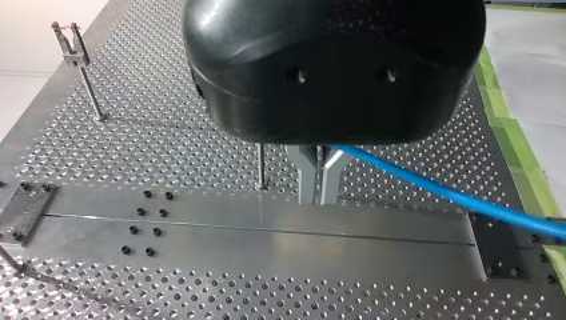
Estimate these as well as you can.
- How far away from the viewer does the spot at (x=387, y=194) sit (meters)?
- around 0.587 m
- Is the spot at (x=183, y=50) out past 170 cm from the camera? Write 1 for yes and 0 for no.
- 0
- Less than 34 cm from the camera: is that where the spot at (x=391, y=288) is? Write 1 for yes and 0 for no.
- 0
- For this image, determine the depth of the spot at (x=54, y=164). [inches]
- around 23.9 in
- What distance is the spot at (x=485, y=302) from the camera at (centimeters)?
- around 48.2 cm
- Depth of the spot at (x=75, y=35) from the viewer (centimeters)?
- around 56.4 cm
